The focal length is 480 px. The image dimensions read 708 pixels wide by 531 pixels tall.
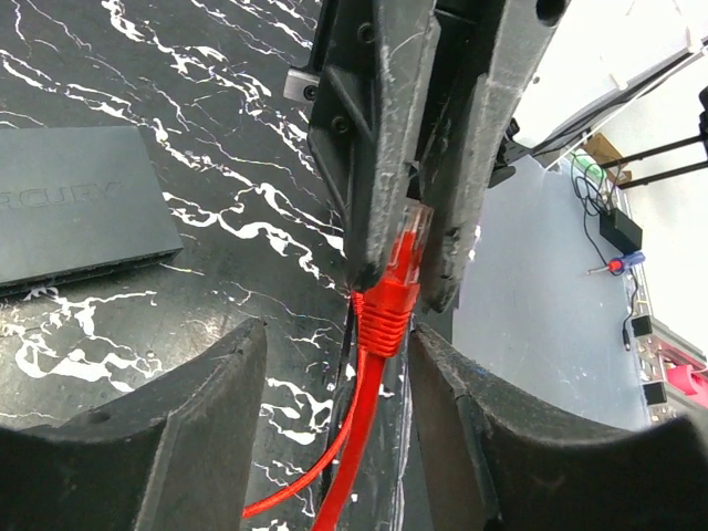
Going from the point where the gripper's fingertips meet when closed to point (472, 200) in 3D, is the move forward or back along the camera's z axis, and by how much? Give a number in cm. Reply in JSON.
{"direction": "back", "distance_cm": 3.7}

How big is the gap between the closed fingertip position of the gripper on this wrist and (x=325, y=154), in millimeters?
56

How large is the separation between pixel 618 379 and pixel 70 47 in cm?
73.5

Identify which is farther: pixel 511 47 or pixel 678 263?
pixel 678 263

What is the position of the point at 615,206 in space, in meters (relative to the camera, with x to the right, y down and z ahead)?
(0.481, -0.109, 0.888)

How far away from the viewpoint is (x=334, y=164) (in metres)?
0.154

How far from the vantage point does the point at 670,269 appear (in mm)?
2341

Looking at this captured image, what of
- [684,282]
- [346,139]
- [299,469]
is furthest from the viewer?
[684,282]

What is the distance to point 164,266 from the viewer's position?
0.341m

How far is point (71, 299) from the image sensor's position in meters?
0.296

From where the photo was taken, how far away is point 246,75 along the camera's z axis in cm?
46.3

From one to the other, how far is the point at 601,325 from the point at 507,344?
238 mm

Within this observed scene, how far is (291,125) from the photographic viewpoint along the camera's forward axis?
1.553 feet

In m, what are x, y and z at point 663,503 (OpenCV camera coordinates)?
(0.023, 0.018, 0.036)

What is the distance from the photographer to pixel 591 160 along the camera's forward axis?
893 millimetres

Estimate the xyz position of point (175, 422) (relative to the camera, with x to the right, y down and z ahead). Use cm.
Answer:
(-2.7, 2.3, 7.0)

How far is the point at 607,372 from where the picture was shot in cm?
65.5

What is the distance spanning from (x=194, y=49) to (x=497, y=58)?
0.397 m

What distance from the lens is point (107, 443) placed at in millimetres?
49

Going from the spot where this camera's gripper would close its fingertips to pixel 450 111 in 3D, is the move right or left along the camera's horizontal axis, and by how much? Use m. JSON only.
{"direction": "right", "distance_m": 0.033}

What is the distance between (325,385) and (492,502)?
0.327 meters

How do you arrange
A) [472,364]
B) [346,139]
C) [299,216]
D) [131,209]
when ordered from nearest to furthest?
[472,364] → [346,139] → [131,209] → [299,216]

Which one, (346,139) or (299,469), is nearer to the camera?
(346,139)

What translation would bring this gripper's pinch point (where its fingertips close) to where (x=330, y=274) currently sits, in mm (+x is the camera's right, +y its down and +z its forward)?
(-15, -11, 281)

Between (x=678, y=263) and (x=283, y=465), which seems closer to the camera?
(x=283, y=465)

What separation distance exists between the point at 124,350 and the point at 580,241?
68.1cm

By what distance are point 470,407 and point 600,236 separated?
0.824 meters
